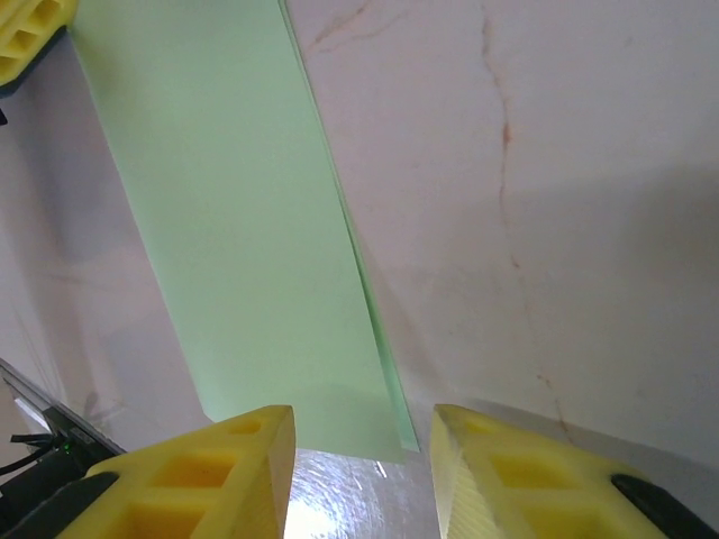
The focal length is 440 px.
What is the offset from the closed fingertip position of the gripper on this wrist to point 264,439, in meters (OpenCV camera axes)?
(-0.017, -0.005, -0.019)

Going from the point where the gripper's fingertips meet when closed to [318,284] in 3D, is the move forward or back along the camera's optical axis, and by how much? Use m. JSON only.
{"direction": "forward", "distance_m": 0.024}

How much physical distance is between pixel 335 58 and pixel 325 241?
0.137 ft

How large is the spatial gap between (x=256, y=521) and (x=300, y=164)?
0.245 ft

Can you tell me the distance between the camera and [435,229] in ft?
0.294

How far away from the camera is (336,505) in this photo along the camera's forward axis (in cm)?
15.9

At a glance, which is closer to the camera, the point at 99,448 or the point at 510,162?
the point at 510,162

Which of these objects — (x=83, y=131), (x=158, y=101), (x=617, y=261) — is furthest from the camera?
(x=83, y=131)

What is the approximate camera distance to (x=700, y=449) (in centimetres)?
7.4

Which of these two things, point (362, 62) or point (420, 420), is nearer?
point (362, 62)

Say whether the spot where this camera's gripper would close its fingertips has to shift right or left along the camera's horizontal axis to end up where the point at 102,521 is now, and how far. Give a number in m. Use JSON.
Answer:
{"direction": "left", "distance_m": 0.033}

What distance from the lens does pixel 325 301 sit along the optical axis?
119 millimetres

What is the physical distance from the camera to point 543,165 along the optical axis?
0.072 m

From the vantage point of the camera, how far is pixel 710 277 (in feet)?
0.209

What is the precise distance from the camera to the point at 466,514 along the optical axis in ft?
0.219

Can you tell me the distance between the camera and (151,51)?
12.5cm

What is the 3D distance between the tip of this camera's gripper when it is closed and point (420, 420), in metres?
0.026

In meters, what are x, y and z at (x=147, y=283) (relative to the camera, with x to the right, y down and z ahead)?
(-0.089, 0.006, 0.187)

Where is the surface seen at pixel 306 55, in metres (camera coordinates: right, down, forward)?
(-0.011, -0.045, 0.093)

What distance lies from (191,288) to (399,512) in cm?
10.5

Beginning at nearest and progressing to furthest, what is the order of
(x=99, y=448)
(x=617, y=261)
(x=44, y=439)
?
(x=617, y=261) < (x=99, y=448) < (x=44, y=439)

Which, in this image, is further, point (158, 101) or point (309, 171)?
point (158, 101)

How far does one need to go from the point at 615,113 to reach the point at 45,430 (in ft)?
2.159

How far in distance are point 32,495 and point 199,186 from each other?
0.369m

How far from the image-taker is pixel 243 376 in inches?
6.51

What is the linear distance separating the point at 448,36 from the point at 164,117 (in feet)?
0.312

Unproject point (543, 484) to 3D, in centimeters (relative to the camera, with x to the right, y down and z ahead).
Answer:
(3.1, 3.5, 7.2)
